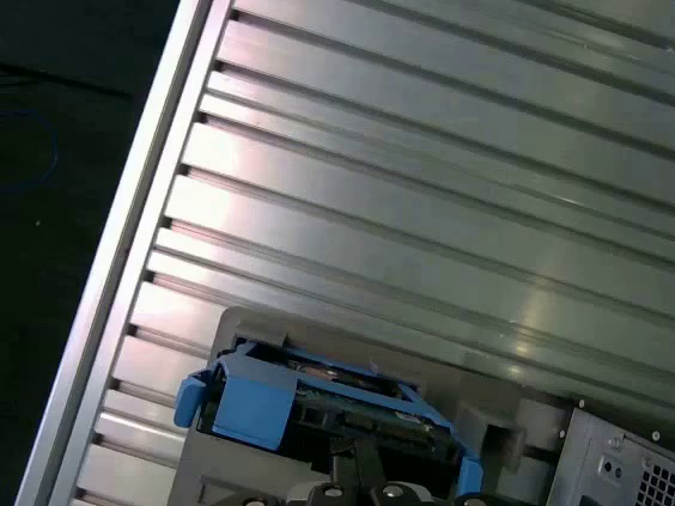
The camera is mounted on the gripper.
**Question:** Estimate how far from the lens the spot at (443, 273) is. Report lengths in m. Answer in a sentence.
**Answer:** The spot at (443, 273) appears at a camera distance of 0.341 meters.

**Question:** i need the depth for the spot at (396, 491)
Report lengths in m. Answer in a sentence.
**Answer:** Looking through the camera, the spot at (396, 491) is about 0.105 meters away.

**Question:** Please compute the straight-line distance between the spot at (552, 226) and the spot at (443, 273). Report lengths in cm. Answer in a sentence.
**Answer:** The spot at (443, 273) lies at a distance from the spot at (552, 226) of about 8.8 centimeters.

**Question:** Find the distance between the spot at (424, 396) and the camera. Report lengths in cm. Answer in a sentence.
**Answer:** The spot at (424, 396) lies at roughly 32.1 centimeters from the camera.

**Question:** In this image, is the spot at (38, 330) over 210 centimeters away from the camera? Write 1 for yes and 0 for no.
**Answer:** 0

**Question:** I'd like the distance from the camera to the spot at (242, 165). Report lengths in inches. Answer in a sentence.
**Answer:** The distance between the lens and the spot at (242, 165) is 13.4 inches.

